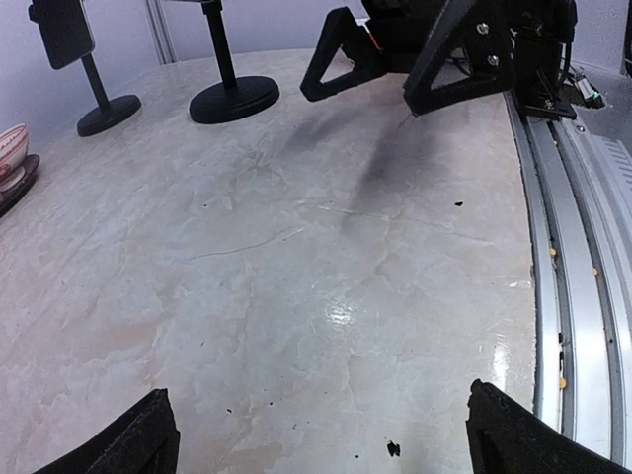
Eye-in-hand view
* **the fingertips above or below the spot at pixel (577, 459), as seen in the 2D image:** Above
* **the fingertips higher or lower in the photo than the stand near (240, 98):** Lower
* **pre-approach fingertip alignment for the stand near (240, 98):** Left by 0.09 m and up by 0.07 m
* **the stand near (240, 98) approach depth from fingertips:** 0.34 m
